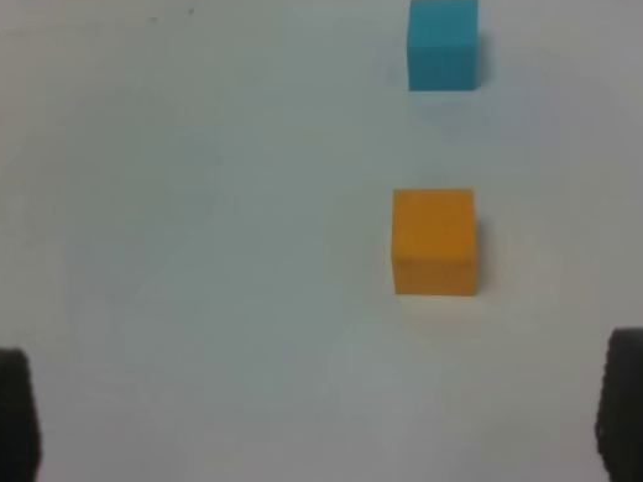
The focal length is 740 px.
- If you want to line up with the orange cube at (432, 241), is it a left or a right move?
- Right
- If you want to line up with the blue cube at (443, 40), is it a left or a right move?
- Right
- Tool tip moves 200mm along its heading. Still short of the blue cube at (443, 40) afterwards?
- Yes
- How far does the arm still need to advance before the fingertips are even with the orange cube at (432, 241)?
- About 22.4cm
